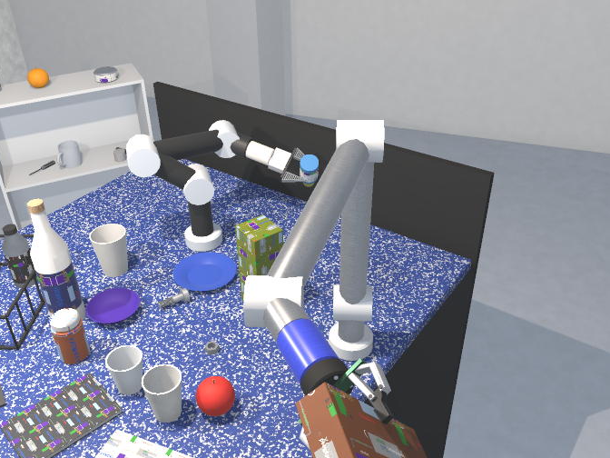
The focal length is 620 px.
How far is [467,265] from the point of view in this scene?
1519 millimetres

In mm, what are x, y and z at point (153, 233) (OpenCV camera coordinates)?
(-406, 11, 1649)

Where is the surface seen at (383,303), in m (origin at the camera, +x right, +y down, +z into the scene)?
(0.176, 0.166, 1.406)

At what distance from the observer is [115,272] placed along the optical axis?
58.36 inches

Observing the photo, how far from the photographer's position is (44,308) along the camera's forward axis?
1397mm

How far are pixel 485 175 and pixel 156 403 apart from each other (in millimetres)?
852

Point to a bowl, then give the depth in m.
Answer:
(113,305), 1.398 m

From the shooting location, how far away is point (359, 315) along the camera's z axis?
1201 mm

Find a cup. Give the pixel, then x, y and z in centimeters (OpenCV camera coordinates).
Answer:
[163, 383], at (-26.4, 28.8, 114.8)

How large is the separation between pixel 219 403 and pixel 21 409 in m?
0.39

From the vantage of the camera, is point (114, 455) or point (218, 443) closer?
point (114, 455)

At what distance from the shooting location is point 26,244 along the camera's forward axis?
142.1cm

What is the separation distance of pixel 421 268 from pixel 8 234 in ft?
3.19

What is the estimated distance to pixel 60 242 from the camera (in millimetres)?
1258

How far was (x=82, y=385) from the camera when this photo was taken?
1.19m

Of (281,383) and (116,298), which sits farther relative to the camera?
(116,298)

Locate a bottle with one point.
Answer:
[17,256]

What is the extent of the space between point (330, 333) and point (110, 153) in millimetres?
1532

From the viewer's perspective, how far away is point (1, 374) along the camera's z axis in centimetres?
122.9

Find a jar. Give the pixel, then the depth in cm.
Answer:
(69, 335), 120.6 cm

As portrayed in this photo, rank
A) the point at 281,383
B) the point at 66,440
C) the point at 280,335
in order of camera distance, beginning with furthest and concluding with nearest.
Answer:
the point at 281,383 → the point at 66,440 → the point at 280,335
